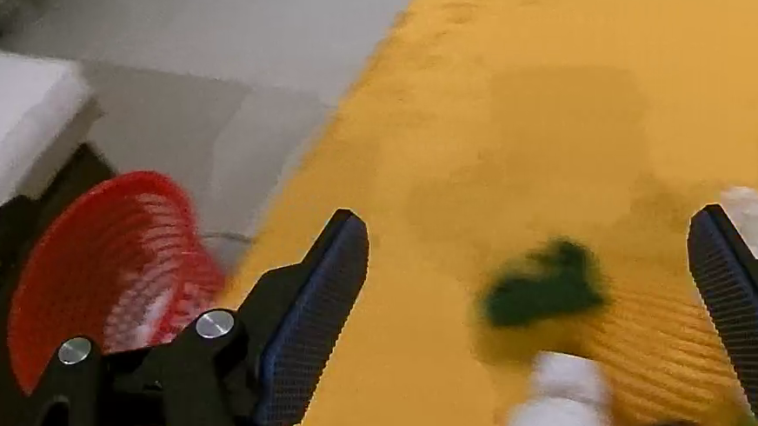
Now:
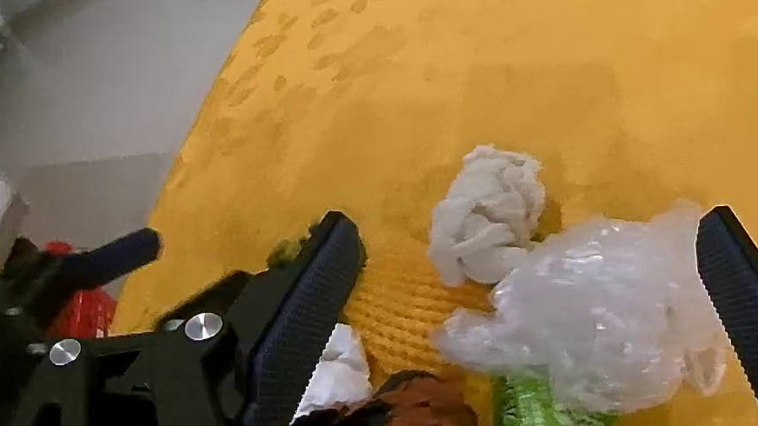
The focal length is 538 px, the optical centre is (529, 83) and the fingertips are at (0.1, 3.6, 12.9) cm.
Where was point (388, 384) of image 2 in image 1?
out of view
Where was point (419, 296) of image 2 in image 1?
[681, 339]
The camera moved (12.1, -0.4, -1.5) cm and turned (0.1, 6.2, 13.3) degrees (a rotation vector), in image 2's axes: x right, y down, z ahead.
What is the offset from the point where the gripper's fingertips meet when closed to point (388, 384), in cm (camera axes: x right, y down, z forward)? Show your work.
In image 1: out of view, so can't triangulate
Estimated depth ≈ 19.7 cm
Right of the camera ≈ -6.0 cm
Down from the camera ≈ 12.8 cm
Offset = (right, down, depth) - fingertips = (-6.0, 12.8, 19.7) - (0.1, 3.6, 12.9) = (-6.1, 9.2, 6.8) cm
Between the fingers? no
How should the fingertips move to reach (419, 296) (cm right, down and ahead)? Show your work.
In image 1: (681, 339)
Lens distortion: too large to triangulate
Estimated depth ≈ 23.5 cm
Right of the camera ≈ -5.2 cm
Down from the camera ≈ 10.0 cm
Offset = (right, down, depth) - fingertips = (-5.2, 10.0, 23.5) - (0.1, 3.6, 12.9) = (-5.3, 6.4, 10.6) cm
Between the fingers? no
